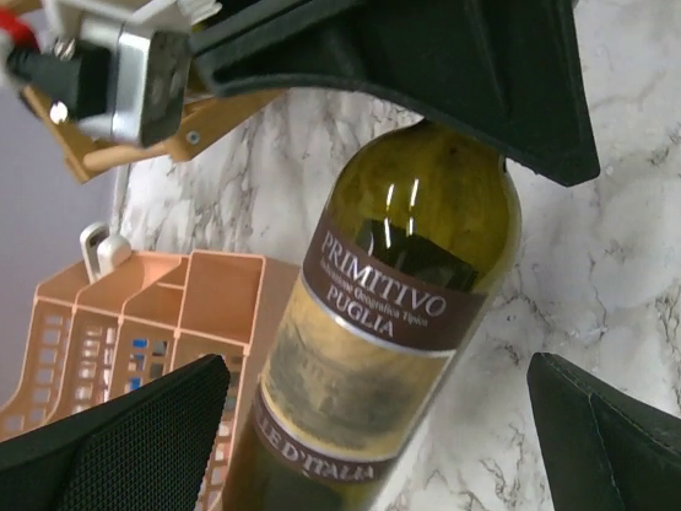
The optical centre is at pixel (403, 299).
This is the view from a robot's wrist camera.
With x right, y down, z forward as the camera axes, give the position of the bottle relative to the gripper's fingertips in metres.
(0.012, -0.040, 0.026)
